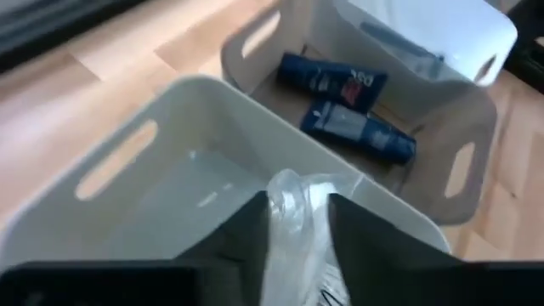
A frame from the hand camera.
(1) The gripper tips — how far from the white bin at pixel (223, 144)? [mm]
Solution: Estimated at 129 mm.
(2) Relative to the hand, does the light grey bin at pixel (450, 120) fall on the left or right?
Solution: Pretty sure it's right.
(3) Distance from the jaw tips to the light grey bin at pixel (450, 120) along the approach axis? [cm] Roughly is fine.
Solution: 15 cm from the fingertips.
